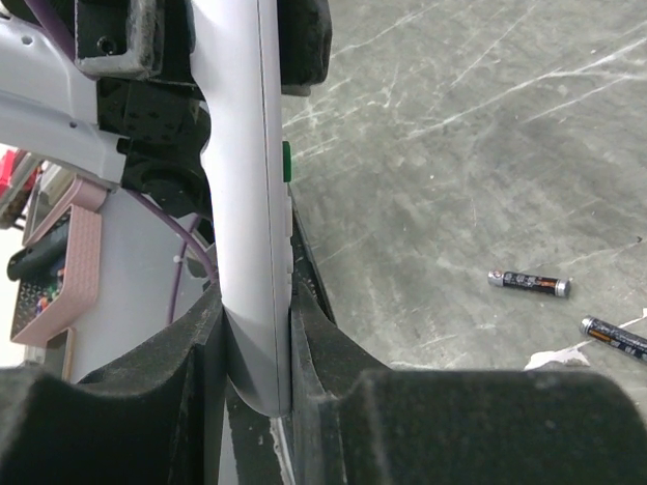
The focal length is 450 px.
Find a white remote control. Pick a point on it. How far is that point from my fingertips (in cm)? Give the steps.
Where the fingertips would meet: pixel (260, 290), depth ≈ 14.9 cm
White remote control: pixel (234, 50), depth ≈ 9.8 cm
Ahead = object depth - fingertip depth = 9.8 - 14.9 = -5.1 cm
Right of the fingertips ≈ -0.4 cm
Down from the fingertips ≈ -5.9 cm
Straight-line distance = √(ahead² + right² + down²) = √((-5.1)² + (-0.4)² + (-5.9)²) = 7.8 cm
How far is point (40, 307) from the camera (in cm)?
73.5
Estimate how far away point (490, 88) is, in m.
0.33
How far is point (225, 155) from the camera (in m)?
0.10
